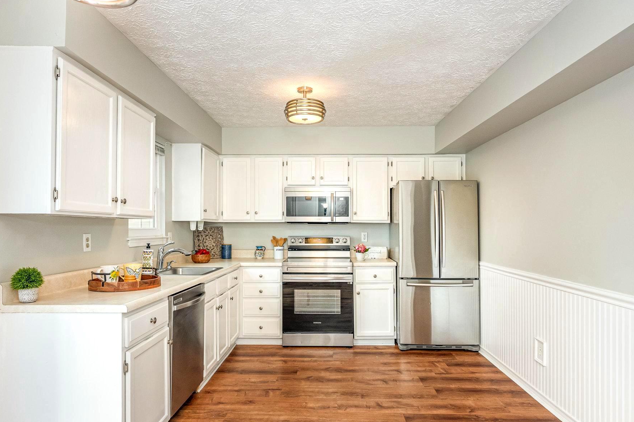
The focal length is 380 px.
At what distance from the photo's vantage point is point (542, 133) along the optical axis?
2889 millimetres

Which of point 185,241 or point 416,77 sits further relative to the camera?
point 185,241

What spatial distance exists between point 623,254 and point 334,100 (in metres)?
2.50

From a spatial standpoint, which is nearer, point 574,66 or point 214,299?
point 574,66

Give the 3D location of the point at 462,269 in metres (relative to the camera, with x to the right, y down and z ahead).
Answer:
(1.53, 0.62, 3.98)

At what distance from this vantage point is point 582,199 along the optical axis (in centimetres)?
244

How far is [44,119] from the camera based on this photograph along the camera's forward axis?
5.88 ft

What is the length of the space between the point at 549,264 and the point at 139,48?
323cm

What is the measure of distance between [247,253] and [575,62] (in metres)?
3.88

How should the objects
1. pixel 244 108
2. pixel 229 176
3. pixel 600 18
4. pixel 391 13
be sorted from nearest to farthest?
pixel 600 18
pixel 391 13
pixel 244 108
pixel 229 176

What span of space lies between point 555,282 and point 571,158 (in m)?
0.86

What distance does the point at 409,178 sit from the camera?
4.56 m

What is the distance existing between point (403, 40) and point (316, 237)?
2.80 meters

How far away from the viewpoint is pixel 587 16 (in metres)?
1.89

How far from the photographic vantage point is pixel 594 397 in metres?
2.25

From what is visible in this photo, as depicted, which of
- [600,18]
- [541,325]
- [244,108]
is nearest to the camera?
[600,18]

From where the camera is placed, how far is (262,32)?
7.65ft

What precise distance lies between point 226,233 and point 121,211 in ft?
8.49

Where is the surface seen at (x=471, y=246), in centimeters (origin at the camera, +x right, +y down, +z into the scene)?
(162, 38, 398)

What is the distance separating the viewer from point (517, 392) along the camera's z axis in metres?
2.97

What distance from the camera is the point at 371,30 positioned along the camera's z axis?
7.57 feet

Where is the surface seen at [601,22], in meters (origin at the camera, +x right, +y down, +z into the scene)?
(1.33, -0.88, 1.79)

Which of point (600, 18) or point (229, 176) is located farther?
point (229, 176)
